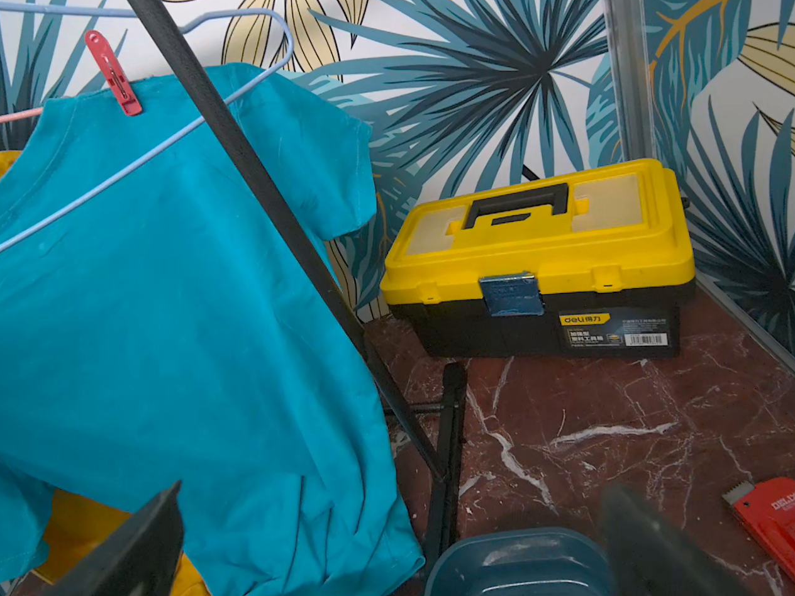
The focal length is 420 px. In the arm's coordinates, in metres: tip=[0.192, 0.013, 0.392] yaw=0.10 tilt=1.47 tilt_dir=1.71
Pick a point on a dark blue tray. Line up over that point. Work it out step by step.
Dark blue tray: pixel (520, 590)
Going straight down, the gripper lands: below the picture
Gap right in the picture ≈ -0.034 m
Gap up in the picture ≈ 0.130 m
Picture right, in the arm's axes = (cos(yaw), sin(yaw)) = (cos(0.10), sin(0.10)) = (0.995, 0.100)
Picture up, in the arm's axes = (-sin(yaw), cos(yaw)) = (-0.100, 0.995)
Move = gap right × picture right + gap up × picture up = -0.034 × (0.995, 0.100) + 0.130 × (-0.100, 0.995) = (-0.047, 0.126) m
Goal = tip + move = (0.192, 0.013) + (-0.047, 0.126) = (0.145, 0.139) m
Distance to move = √((-0.047)² + 0.126²) = 0.134 m
Lined up to begin with (within 0.02 m)? 0.134 ≥ 0.02, so no
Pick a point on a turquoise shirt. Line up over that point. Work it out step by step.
Turquoise shirt: pixel (143, 354)
Going straight down, the gripper lands: below the picture
Gap right in the picture ≈ -0.279 m
Gap up in the picture ≈ 0.233 m
Picture right, in the arm's axes = (cos(yaw), sin(yaw)) = (cos(0.10), sin(0.10)) = (0.995, 0.100)
Picture up, in the arm's axes = (-sin(yaw), cos(yaw)) = (-0.100, 0.995)
Move = gap right × picture right + gap up × picture up = -0.279 × (0.995, 0.100) + 0.233 × (-0.100, 0.995) = (-0.301, 0.204) m
Goal = tip + move = (0.192, 0.013) + (-0.301, 0.204) = (-0.109, 0.217) m
Distance to move = √((-0.301)² + 0.204²) = 0.364 m
Lined up to begin with (within 0.02 m)? 0.364 ≥ 0.02, so no
